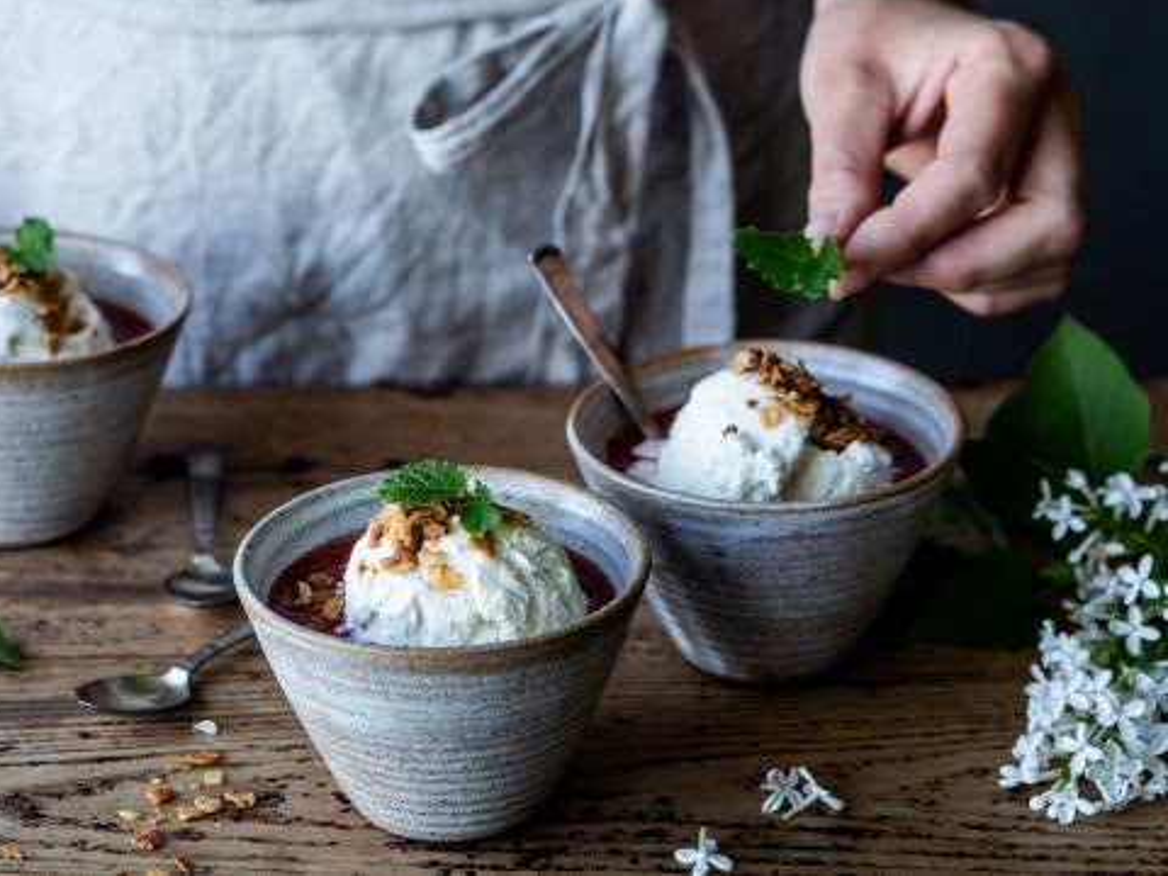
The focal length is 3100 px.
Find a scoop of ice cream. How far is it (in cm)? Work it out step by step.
Pixel: (767, 439)
Edge pixels: (643, 448), (886, 448)
Size in pixels = 886 - 643 = 243 px
Real size ≈ 7.0 cm
Depth = focal length · real size / size in pixels = 3100 · 7.0 / 243 = 89.3 cm
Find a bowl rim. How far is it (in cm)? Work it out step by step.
Pixel: (465, 650)
Edge pixels: (237, 587), (650, 568)
Size in pixels = √((650 - 237)² + (587 - 568)²) = 413 px
Real size ≈ 10.9 cm
Depth = focal length · real size / size in pixels = 3100 · 10.9 / 413 = 81.8 cm
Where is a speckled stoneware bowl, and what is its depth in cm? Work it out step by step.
Pixel: (446, 697)
Edge pixels: (281, 677), (611, 663)
Size in pixels = √((611 - 281)² + (677 - 663)²) = 330 px
Real size ≈ 8.7 cm
Depth = focal length · real size / size in pixels = 3100 · 8.7 / 330 = 81.7 cm
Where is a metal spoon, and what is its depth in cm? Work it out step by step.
Pixel: (592, 337)
Edge pixels: (538, 249), (655, 436)
Size in pixels = √((655 - 538)² + (436 - 249)²) = 221 px
Real size ≈ 6.9 cm
Depth = focal length · real size / size in pixels = 3100 · 6.9 / 221 = 96.8 cm
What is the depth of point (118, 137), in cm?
112.0
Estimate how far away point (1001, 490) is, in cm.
98.5
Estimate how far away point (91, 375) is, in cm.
97.2
